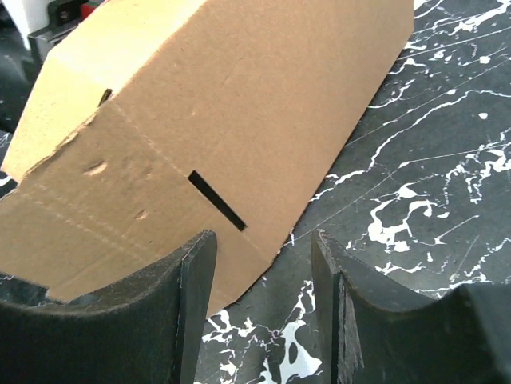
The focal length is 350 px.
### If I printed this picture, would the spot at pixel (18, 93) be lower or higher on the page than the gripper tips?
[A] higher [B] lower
A

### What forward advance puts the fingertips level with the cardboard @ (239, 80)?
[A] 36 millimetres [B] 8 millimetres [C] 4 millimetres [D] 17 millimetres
A

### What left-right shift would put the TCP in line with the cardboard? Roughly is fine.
Left by 7 millimetres

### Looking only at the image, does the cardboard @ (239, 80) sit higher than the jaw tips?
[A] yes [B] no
A

